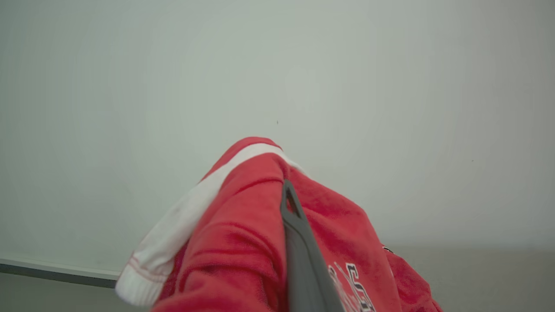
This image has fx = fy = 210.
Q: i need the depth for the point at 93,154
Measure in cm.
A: 57 cm
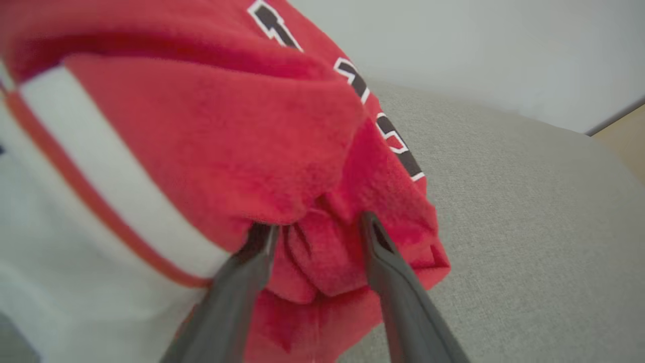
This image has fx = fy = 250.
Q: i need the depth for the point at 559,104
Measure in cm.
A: 49 cm
